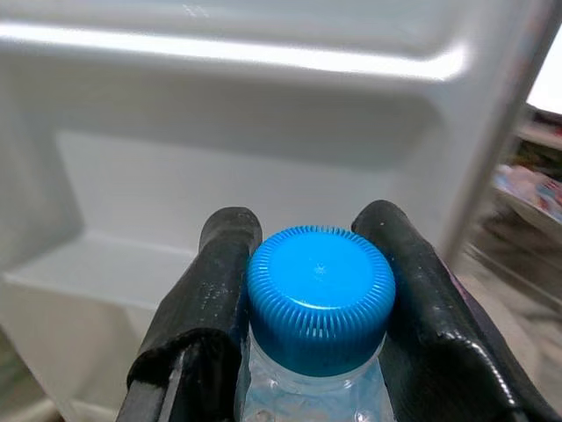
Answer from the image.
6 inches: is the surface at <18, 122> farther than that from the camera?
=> yes
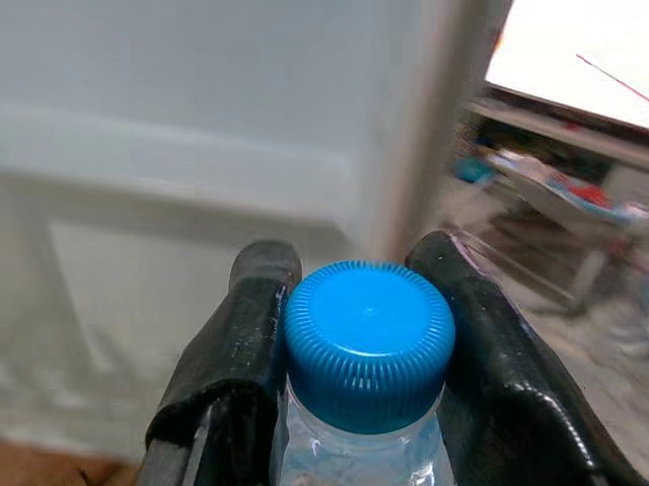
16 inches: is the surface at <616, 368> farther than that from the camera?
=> yes
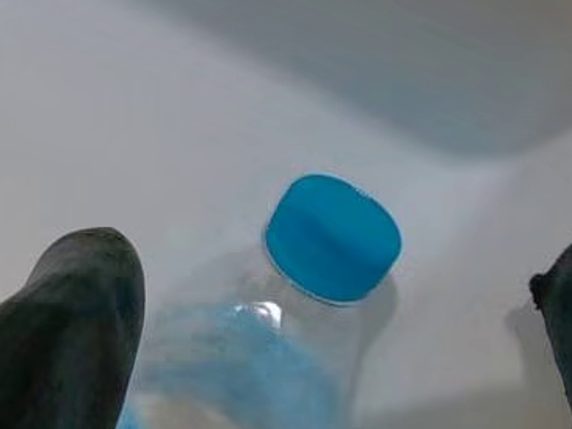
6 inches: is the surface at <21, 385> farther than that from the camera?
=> no
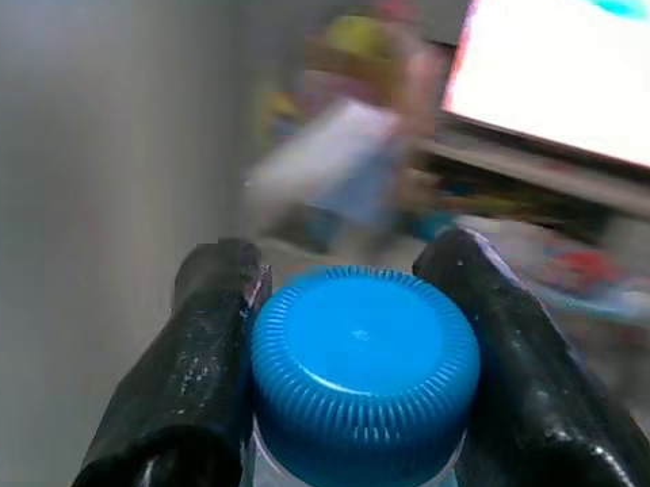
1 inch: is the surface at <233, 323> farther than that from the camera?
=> yes
